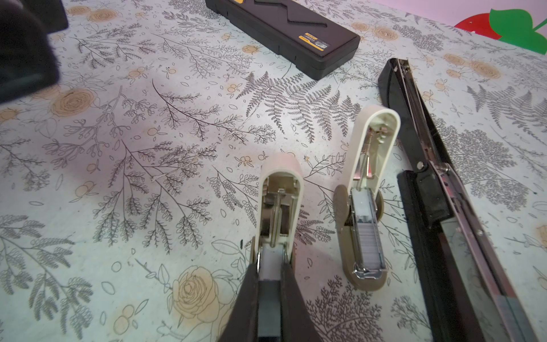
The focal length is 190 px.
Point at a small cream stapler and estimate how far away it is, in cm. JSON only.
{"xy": [357, 204], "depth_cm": 13.7}
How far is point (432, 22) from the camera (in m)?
0.349
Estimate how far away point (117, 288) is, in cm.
12.2
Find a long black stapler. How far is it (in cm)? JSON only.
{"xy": [473, 307], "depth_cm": 10.9}
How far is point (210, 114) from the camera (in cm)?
20.1
